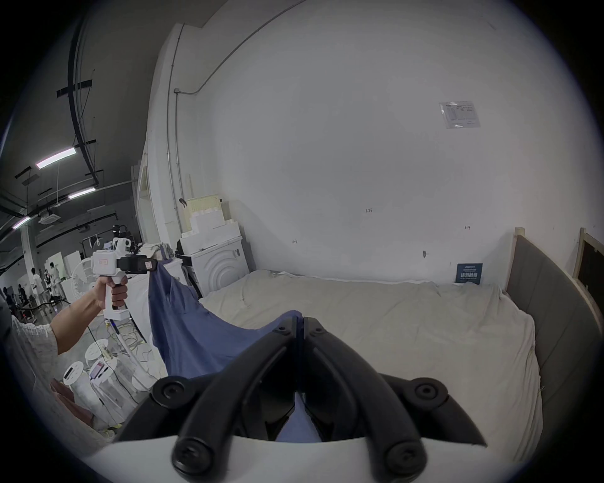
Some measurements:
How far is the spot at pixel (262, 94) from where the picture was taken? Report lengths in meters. About 1.22 m.
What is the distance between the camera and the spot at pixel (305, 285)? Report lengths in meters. Approximately 1.22 m.
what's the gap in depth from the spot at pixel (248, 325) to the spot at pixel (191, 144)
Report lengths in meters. About 1.09 m further away.
